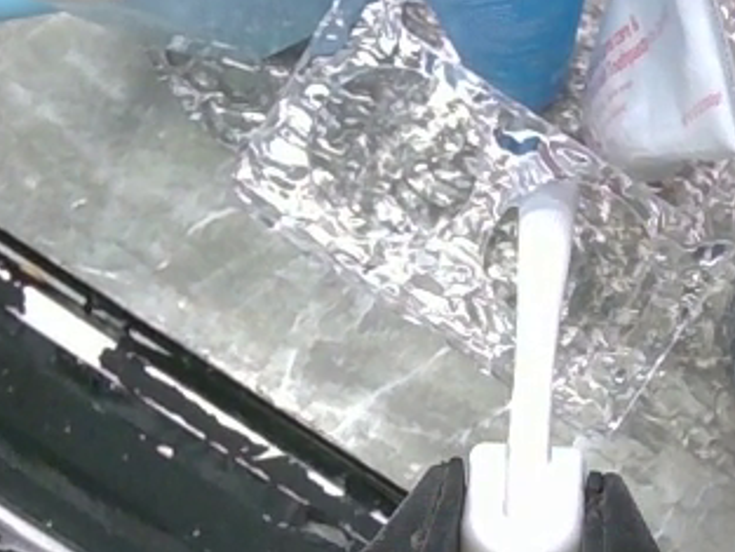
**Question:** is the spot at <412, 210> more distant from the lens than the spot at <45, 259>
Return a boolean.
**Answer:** false

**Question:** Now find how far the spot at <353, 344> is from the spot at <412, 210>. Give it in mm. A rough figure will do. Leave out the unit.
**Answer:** 91

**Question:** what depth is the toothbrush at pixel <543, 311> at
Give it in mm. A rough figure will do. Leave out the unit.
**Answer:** 131

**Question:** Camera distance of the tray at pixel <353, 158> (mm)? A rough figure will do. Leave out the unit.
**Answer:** 227

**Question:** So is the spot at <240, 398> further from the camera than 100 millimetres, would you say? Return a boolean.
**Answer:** true

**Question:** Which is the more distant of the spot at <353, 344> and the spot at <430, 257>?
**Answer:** spot at <353, 344>

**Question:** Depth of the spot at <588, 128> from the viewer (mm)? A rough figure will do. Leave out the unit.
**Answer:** 216

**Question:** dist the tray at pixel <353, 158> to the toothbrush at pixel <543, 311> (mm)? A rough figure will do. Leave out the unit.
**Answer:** 104

